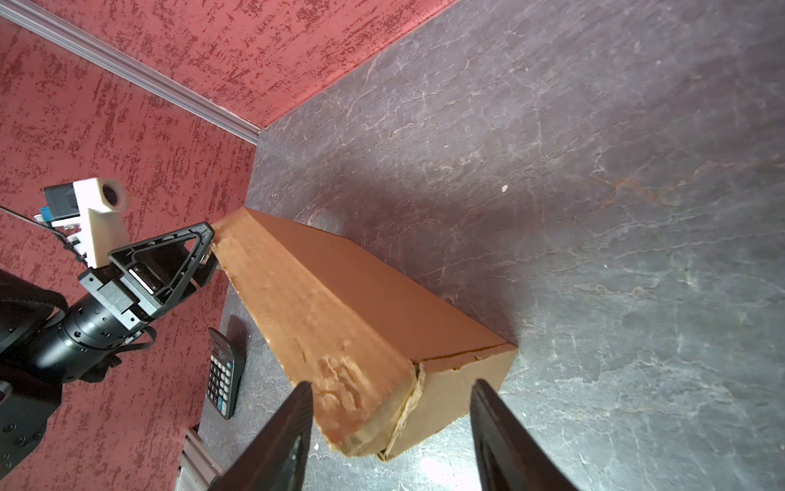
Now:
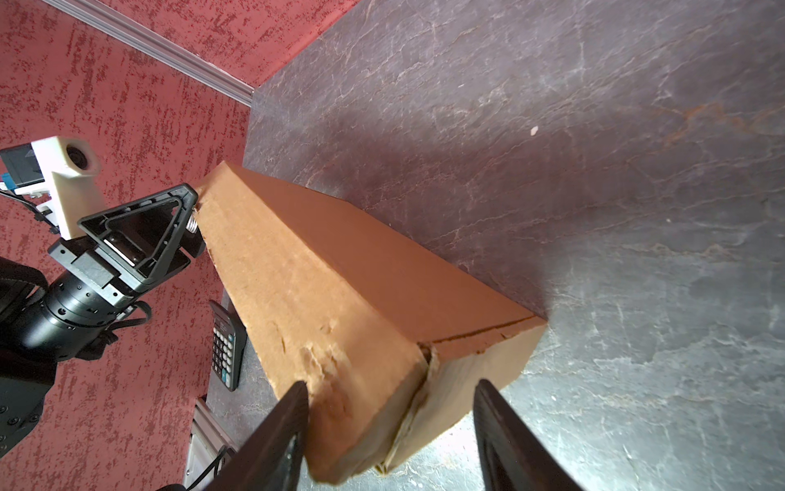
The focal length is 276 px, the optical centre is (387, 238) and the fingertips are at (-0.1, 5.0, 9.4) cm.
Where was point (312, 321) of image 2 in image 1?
[329, 340]
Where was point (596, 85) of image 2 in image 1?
[550, 156]
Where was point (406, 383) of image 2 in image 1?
[402, 387]
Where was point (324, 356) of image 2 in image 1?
[338, 365]
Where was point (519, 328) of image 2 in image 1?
[490, 352]
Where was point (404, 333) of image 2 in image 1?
[401, 352]
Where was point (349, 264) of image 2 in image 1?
[359, 300]
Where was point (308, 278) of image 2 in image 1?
[325, 309]
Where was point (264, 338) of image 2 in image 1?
[286, 351]
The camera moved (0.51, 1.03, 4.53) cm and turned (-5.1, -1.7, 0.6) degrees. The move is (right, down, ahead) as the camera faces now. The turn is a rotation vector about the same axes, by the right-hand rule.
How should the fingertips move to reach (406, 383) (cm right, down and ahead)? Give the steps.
Match in image 1: (402, 387)
Lens distortion: small, but non-square pixels can throw off triangulation
Depth by eye ≈ 8.7 cm
Right of the camera ≈ 0.6 cm
Down from the camera ≈ 4.3 cm
Offset = (right, down, depth) − fingertips = (0.6, 4.3, 8.7) − (-0.1, 5.0, 9.4) = (0.7, -0.7, -0.7) cm
Between the fingers? yes
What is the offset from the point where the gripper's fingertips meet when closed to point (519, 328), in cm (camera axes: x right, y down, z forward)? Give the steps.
Match in image 1: (490, 352)
Lens distortion: small
Without the rotation = (490, 352) rotated by (5.1, 1.7, -0.6) degrees = (497, 324)
Shift in x = 497 − 519 = -22 px
Pixels from centre = 497 − 387 = 110 px
Depth = (focal length × move right − pixels from centre × move ahead) ÷ shift = (276 × 0.51 − 110 × 4.53) ÷ (-22) = (140.76 − 498.3) ÷ (-22) = -357.54 ÷ (-22) = 16.3 cm
Right of the camera ≈ 7.7 cm
Down from the camera ≈ 5.0 cm
Offset = (right, down, depth) − fingertips = (7.7, 5.0, 16.3) − (-0.1, 5.0, 9.4) = (7.8, 0.0, 6.9) cm
Between the fingers? no
